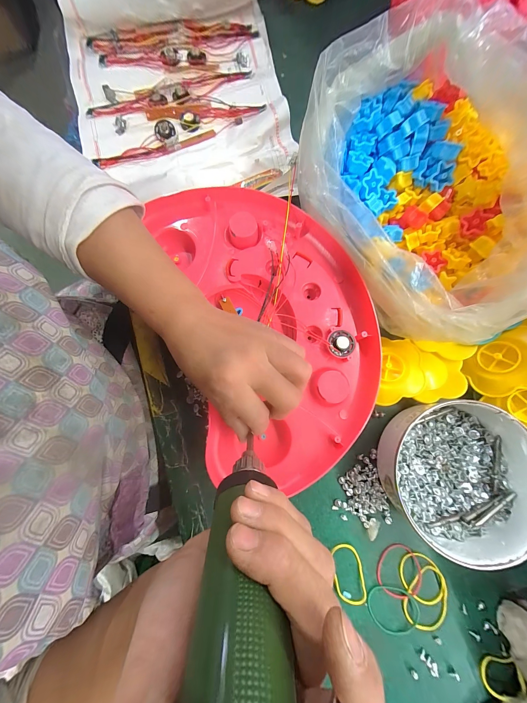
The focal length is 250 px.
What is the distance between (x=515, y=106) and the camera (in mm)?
199

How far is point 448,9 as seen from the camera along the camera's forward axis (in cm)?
19.1

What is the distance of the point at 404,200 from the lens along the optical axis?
0.27 m

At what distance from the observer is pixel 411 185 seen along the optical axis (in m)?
0.27

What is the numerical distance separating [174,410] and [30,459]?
15.3 centimetres

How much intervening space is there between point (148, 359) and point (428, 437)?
1.101 ft

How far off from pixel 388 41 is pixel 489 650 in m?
0.58

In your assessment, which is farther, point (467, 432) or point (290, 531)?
point (467, 432)

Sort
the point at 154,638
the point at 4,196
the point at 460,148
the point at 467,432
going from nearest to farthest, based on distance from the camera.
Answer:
the point at 154,638
the point at 4,196
the point at 460,148
the point at 467,432

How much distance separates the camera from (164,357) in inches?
11.87

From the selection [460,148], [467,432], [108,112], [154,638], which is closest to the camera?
[154,638]

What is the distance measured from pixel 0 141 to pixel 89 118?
10.14 inches

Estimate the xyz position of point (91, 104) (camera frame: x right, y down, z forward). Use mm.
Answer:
(-251, -361, 363)

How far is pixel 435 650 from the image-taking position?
0.25m

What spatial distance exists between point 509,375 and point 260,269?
0.28 meters

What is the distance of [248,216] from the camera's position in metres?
0.29

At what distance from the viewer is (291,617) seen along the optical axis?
0.10 metres

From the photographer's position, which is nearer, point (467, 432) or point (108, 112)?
point (467, 432)

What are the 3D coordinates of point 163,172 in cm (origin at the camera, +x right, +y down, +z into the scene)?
(-13.9, -24.8, 34.4)

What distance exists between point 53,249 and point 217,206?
7.21 inches

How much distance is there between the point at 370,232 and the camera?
0.830 feet

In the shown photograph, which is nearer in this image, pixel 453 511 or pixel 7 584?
pixel 7 584

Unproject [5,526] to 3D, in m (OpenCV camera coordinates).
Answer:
(-0.128, 0.087, 0.124)
